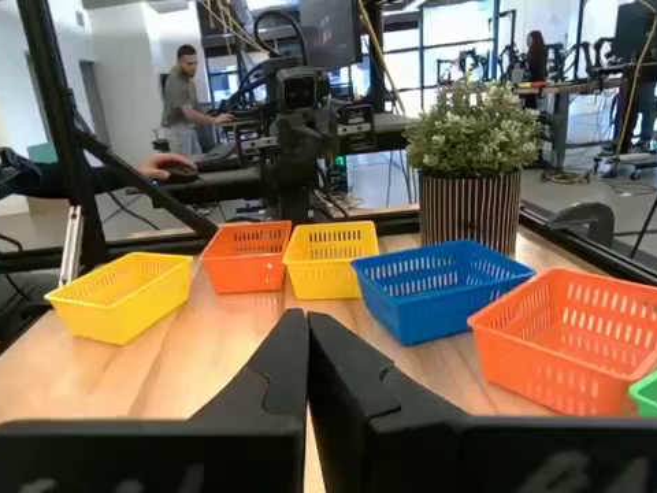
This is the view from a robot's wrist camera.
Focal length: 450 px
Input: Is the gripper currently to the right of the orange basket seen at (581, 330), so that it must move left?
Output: No
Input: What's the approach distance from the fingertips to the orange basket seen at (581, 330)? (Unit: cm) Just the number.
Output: 25.6
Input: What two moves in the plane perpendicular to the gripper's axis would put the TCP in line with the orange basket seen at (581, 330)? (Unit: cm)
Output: right 27.5, then down 15.4
